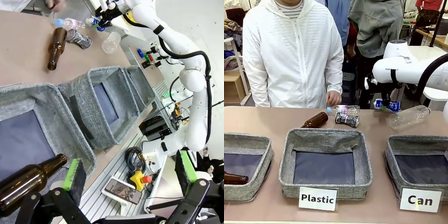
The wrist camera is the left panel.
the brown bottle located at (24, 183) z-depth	24.5 centimetres
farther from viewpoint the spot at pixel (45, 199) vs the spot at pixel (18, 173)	the spot at pixel (18, 173)
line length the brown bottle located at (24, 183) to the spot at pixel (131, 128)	38.9 centimetres
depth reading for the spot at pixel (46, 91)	37.0 centimetres
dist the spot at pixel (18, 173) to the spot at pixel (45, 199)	21.4 centimetres
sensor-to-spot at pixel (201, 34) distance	263.5 centimetres
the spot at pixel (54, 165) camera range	33.0 centimetres
